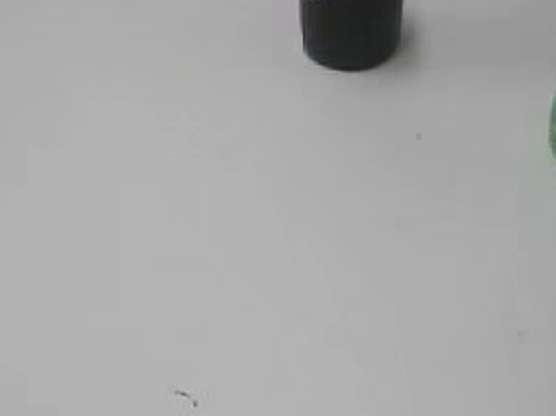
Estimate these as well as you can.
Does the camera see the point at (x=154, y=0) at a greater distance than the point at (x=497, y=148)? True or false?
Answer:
true
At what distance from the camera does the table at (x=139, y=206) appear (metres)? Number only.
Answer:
0.451
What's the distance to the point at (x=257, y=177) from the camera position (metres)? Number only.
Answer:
0.466
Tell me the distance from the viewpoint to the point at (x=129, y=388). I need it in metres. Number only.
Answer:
0.378
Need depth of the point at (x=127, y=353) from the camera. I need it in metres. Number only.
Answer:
0.390
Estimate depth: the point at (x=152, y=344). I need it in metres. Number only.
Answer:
0.393
